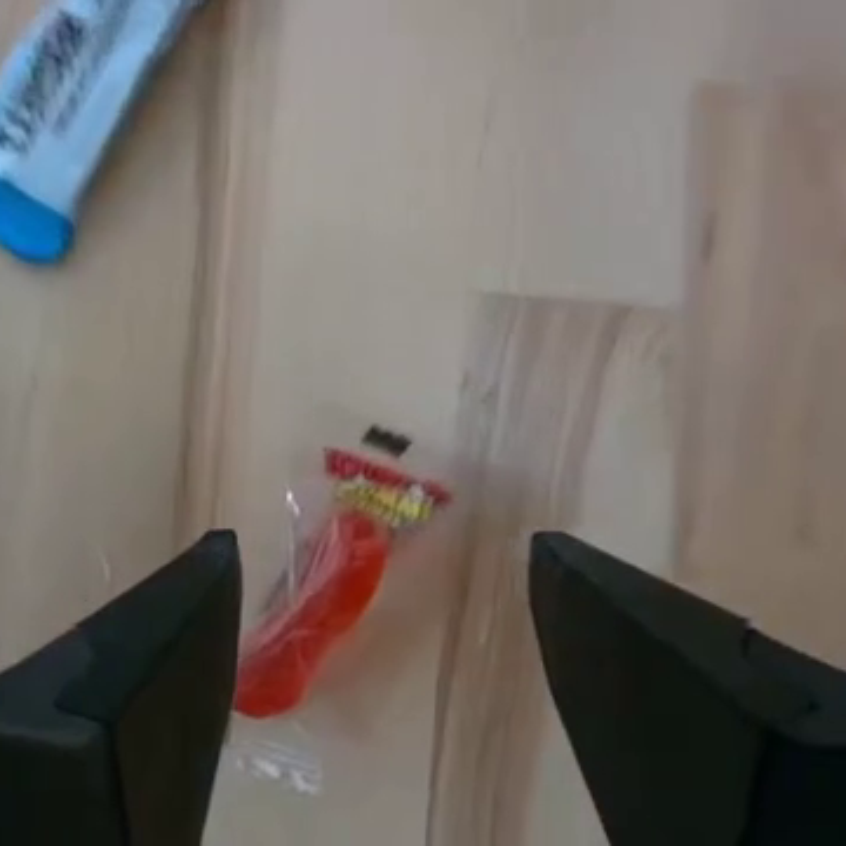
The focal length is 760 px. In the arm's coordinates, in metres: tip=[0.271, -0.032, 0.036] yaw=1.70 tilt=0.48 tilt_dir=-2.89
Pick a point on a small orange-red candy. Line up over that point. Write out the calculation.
Small orange-red candy: at (313, 623)
Going straight down, the gripper lands at: (385, 552)
Error right in the image ≈ -0.014 m
Error up in the image ≈ -0.014 m
Image right, in the arm's axes = (cos(yaw), sin(yaw)) = (cos(1.70), sin(1.70)) = (-0.129, 0.992)
Image up, in the arm's axes = (-sin(yaw), cos(yaw)) = (-0.992, -0.129)
Move = error right · image right + error up · image up = -0.014 · (-0.129, 0.992) + (-0.014) · (-0.992, -0.129) = (0.016, -0.012) m
New position = tip + move = (0.271, -0.032) + (0.016, -0.012) = (0.287, -0.044) m
Length of the move = √(0.016² + (-0.012)²) = 0.02000 m
Lined up before the move (within 0.02 m)? 0.02000 ≥ 0.02, so no
